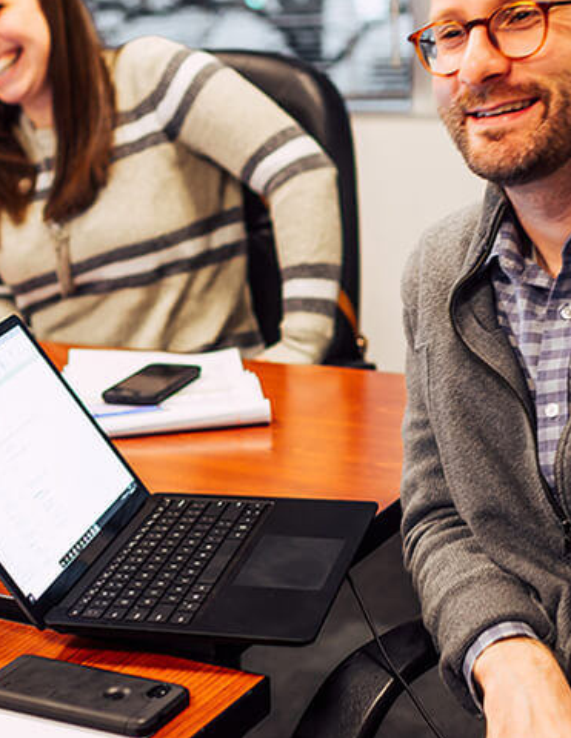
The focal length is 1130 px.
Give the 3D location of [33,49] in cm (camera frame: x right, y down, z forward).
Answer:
(-44, -55, 197)

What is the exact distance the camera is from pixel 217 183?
202 cm

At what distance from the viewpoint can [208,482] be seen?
1299mm

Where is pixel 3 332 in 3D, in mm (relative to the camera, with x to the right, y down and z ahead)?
(-275, -36, 1122)

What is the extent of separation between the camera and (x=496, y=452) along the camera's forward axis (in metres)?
1.10

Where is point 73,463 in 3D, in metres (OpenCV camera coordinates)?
(-0.21, 0.09, 1.11)

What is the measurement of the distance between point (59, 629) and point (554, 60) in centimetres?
70

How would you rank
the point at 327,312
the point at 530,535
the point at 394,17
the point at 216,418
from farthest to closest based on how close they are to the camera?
the point at 394,17 → the point at 327,312 → the point at 216,418 → the point at 530,535

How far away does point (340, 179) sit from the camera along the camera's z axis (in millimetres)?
1838

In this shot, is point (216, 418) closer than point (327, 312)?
Yes

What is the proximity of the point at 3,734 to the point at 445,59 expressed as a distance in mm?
754

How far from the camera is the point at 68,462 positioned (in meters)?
1.11

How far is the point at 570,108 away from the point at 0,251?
1.27 m

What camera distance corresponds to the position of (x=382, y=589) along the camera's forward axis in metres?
2.43

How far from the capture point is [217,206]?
6.61 feet

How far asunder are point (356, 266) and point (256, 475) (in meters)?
0.67

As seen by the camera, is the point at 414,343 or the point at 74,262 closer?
the point at 414,343

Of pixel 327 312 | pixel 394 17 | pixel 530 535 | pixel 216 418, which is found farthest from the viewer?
pixel 394 17

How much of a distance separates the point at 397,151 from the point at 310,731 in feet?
7.30

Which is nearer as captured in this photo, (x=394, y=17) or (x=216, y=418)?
(x=216, y=418)

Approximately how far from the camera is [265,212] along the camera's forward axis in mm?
1975

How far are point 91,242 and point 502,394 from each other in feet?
3.51

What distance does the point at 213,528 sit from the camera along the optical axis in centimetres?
113
